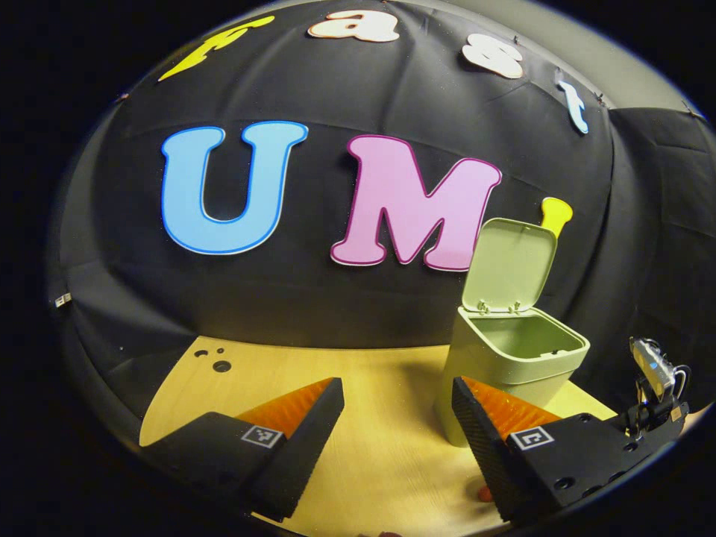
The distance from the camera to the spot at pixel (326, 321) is 0.56m.
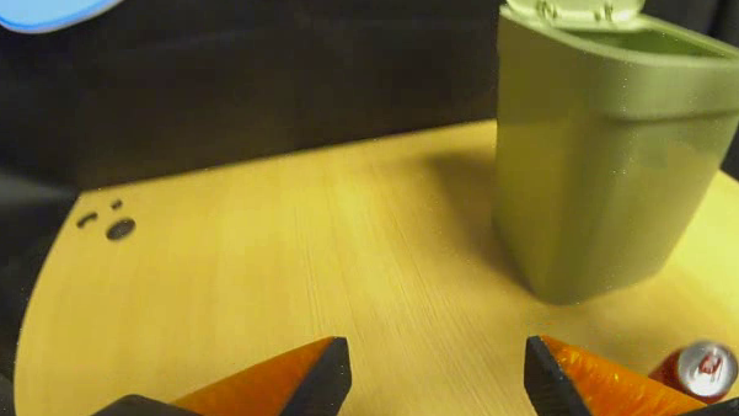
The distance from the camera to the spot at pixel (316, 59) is 0.47m.
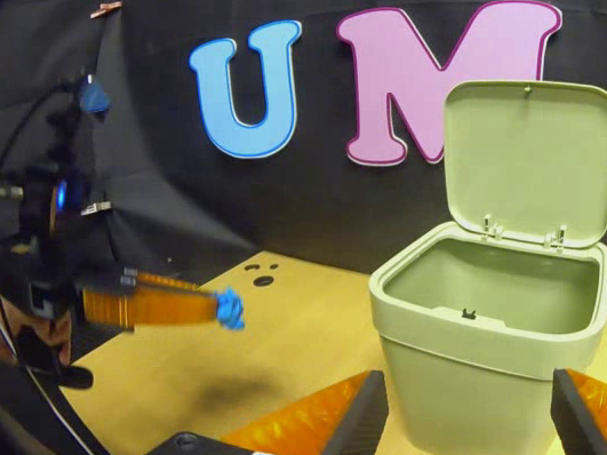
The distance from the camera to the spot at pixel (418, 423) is 0.34m.
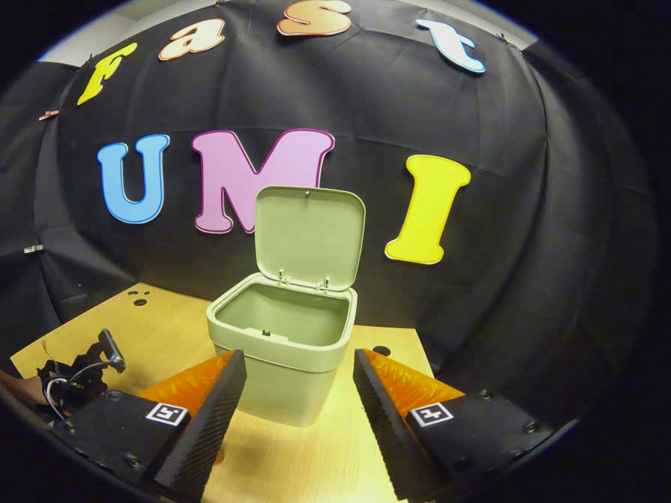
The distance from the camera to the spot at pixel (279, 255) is 0.43m.
